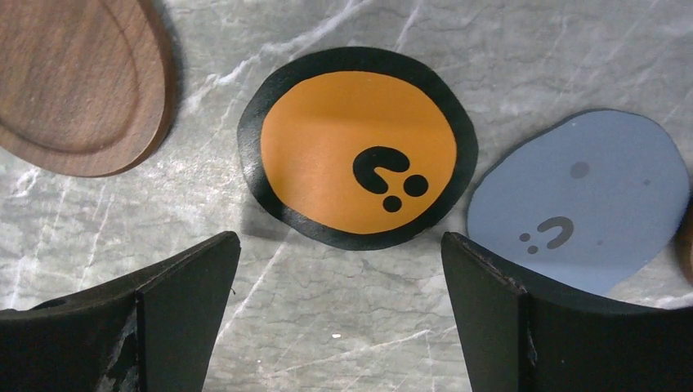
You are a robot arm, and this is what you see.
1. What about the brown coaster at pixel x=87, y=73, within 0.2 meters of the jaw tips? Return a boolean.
True
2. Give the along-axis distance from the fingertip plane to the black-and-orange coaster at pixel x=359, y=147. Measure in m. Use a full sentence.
Looking down the gripper's axis, the fingertips are behind the black-and-orange coaster at pixel x=359, y=147 by 0.020 meters.
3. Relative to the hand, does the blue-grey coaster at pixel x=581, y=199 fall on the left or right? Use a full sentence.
Horizontally, the blue-grey coaster at pixel x=581, y=199 is offset from the gripper to the right.
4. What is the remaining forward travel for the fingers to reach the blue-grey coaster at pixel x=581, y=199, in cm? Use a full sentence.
Along the gripper's pointing direction, the blue-grey coaster at pixel x=581, y=199 lies ahead of the fingertips by 0.7 centimeters.
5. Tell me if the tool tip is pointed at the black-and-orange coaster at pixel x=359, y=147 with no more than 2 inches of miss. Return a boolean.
True
